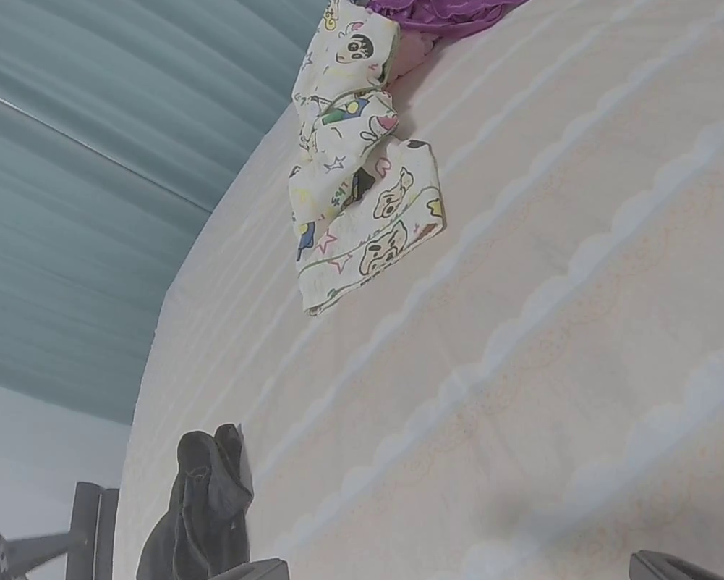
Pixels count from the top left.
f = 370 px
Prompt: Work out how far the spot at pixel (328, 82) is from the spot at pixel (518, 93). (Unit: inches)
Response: Close to 7.7 inches.

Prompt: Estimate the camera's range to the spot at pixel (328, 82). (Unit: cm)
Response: 37.1 centimetres from the camera.

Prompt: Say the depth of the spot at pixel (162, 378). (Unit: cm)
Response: That's 84.2 centimetres.

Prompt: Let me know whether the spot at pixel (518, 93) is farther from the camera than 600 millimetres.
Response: no

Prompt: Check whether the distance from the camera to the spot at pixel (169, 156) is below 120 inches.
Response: yes

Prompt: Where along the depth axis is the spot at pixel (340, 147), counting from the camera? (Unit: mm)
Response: It's 341 millimetres away.

